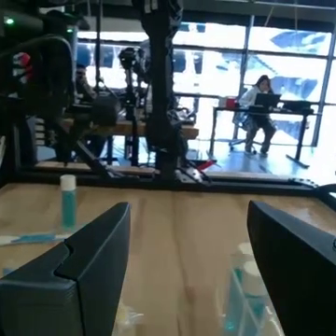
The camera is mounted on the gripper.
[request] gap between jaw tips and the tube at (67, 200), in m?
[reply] 0.405
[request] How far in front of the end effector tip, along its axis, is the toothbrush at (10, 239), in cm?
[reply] 28.2
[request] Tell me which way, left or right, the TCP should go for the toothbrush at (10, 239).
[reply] left
